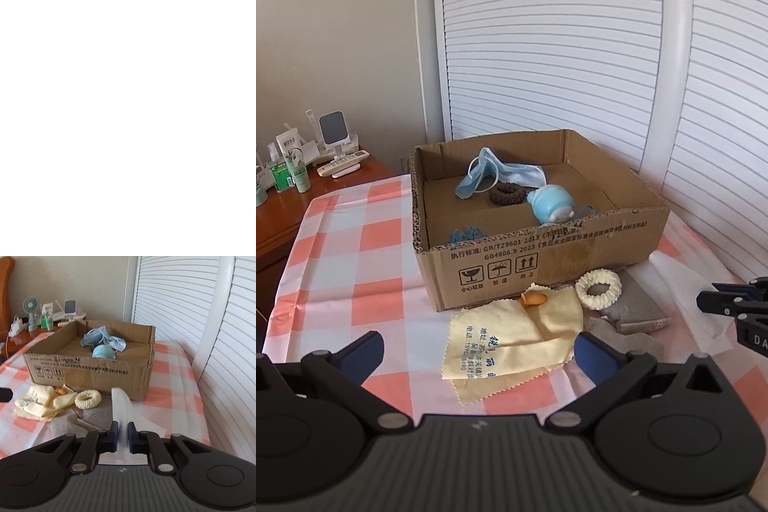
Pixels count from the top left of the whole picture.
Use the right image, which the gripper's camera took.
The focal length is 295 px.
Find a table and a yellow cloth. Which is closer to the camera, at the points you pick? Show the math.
Table: pixel (356, 283), depth ~ 30.2 cm
Yellow cloth: pixel (506, 343), depth ~ 24.1 cm
Compare the depths: 24.1 < 30.2
Closer to the camera: yellow cloth
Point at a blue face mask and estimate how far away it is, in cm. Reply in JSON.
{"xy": [502, 173], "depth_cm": 40.0}
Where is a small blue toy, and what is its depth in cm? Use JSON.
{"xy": [552, 205], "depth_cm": 29.9}
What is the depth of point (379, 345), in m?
0.12
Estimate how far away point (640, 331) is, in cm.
23.0
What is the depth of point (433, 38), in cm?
76.1
